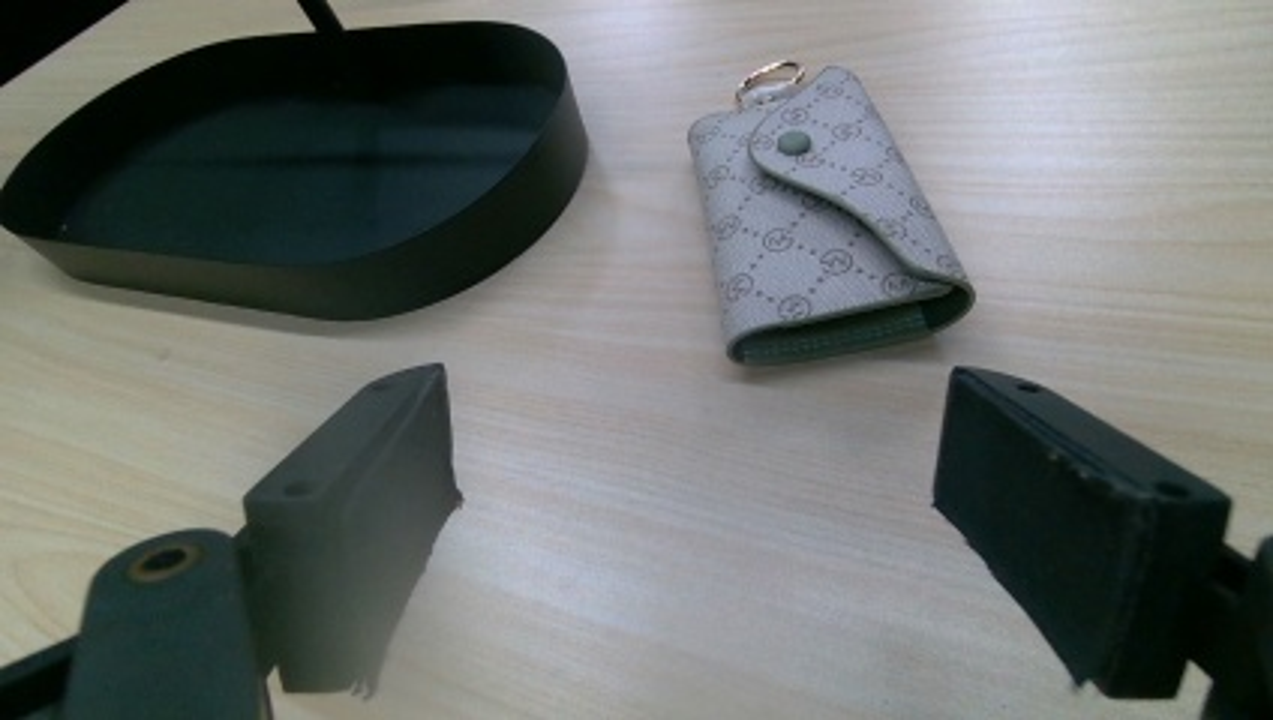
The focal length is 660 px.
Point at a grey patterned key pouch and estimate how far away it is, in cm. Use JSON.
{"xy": [842, 280], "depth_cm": 17.4}
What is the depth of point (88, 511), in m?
0.211
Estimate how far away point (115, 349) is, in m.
0.260
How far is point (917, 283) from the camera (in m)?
0.168
